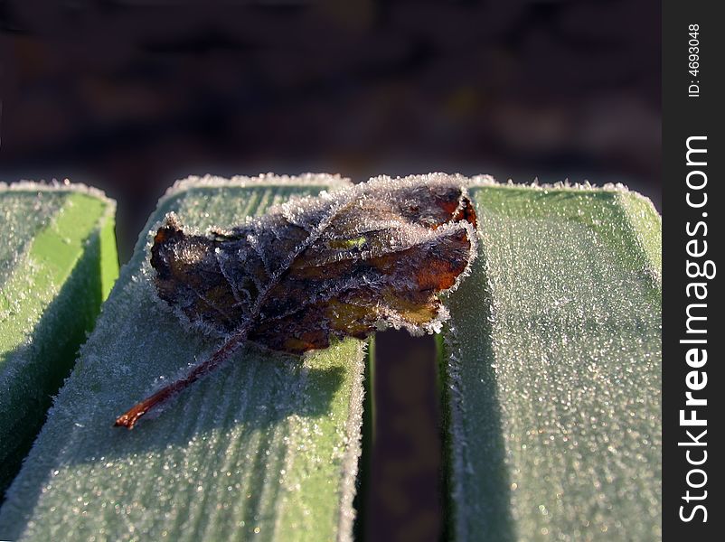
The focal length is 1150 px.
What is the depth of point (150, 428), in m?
0.191
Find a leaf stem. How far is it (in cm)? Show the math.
Location: (183, 381)
Edge pixels: (116, 426), (248, 330)
Span in pixels = √((248 − 116)² + (426 − 330)²) = 163 px
Physical span ≈ 2.8 cm
Depth = focal length × physical span / span in pixels = 1150 × 2.8 / 163 = 19.8 cm
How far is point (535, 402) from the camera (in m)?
0.190
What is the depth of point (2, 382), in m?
0.206
